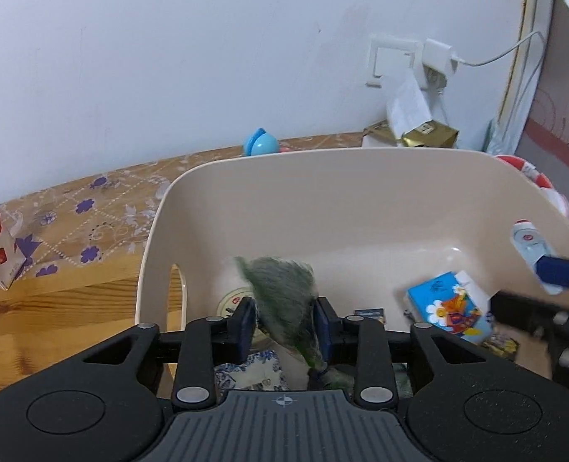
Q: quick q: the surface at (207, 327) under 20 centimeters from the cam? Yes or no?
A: Yes.
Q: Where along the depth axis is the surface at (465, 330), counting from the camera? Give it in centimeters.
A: 19.5
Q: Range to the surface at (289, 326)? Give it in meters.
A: 0.132
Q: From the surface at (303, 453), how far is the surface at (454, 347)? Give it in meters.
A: 0.060
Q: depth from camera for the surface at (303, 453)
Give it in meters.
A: 0.045
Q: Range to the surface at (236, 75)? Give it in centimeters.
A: 41.4
